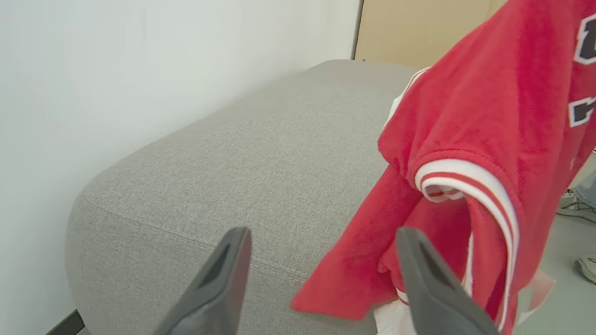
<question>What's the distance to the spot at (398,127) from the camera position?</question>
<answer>Around 9.7 inches</answer>
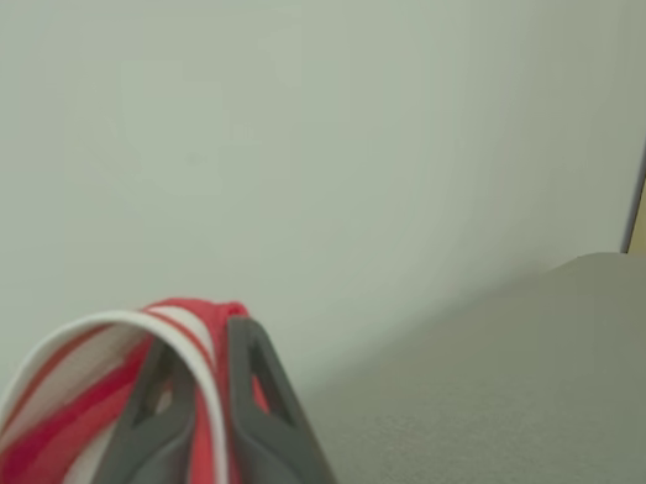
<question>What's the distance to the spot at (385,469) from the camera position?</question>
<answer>Around 21.1 inches</answer>
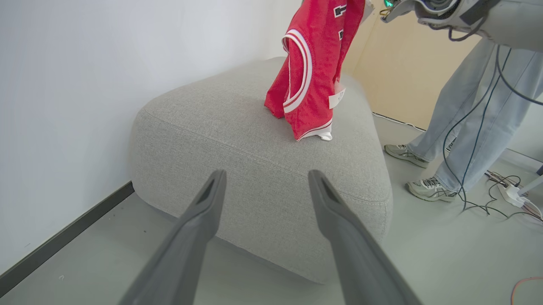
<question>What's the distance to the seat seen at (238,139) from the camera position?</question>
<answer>Around 14.1 inches</answer>
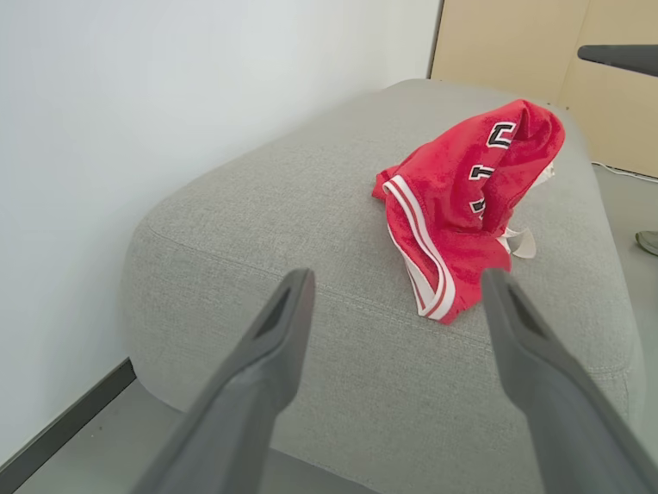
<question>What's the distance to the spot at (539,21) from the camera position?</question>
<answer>Around 51.2 inches</answer>
